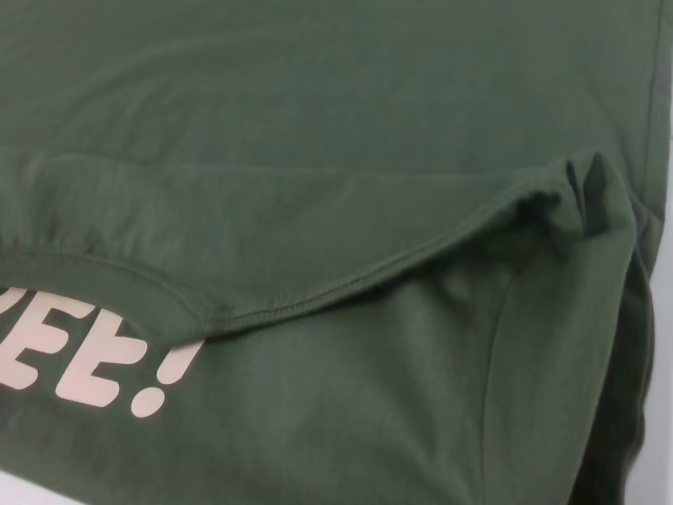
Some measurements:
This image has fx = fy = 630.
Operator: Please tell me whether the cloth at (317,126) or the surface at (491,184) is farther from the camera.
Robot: The cloth at (317,126).
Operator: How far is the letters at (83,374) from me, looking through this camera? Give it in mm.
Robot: About 273 millimeters.
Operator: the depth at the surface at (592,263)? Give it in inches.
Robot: About 9.5 inches.
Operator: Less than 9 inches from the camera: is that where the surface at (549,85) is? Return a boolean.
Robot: False
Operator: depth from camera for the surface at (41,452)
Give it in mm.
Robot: About 255 millimeters.
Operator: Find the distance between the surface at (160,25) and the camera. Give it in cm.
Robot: About 44.2 centimeters.
